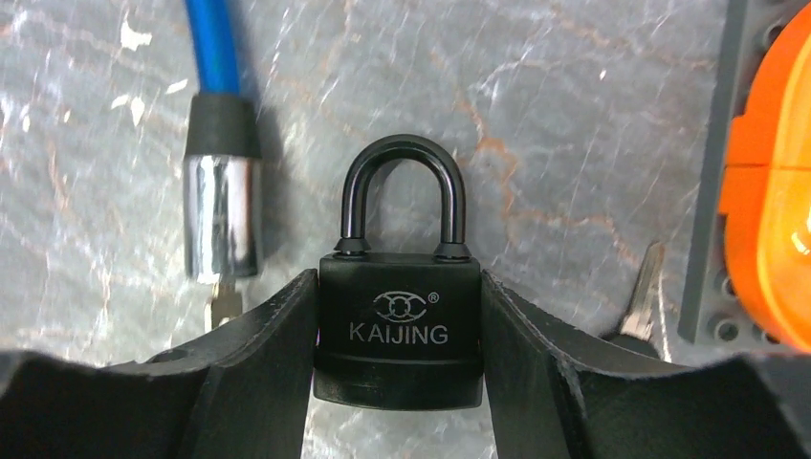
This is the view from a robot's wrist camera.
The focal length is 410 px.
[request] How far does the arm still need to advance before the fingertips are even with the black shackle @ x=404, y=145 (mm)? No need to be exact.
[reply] 29
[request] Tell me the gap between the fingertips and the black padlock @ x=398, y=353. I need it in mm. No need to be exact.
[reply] 31
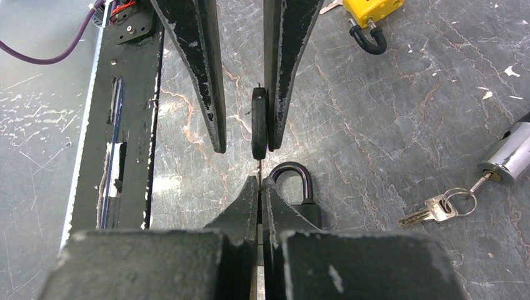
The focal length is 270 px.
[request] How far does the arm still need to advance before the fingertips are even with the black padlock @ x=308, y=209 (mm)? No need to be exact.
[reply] 19
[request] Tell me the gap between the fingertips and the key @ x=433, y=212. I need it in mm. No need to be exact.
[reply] 142
